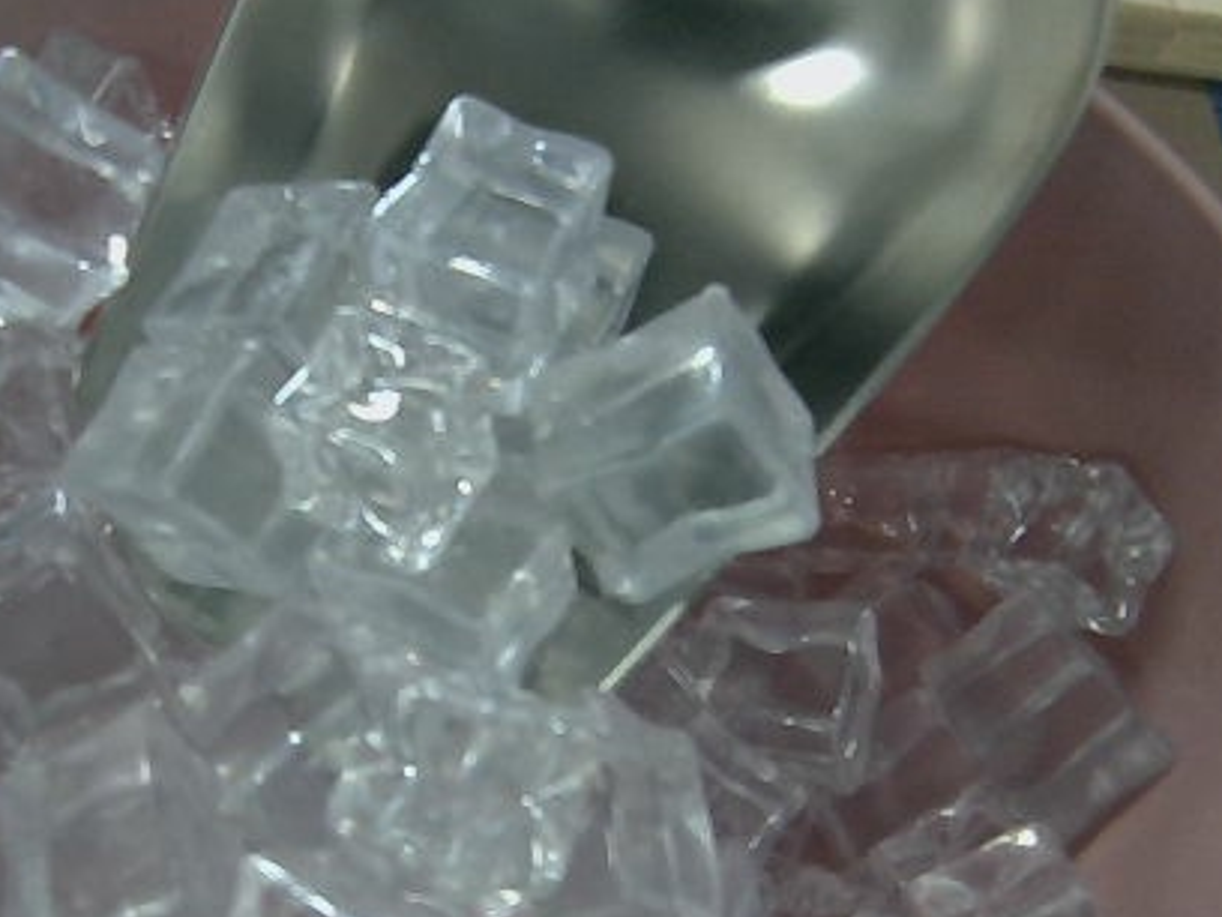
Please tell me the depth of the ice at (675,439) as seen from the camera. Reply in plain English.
Maybe 15.2 cm.
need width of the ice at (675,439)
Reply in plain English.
Best guess: 3.1 cm.
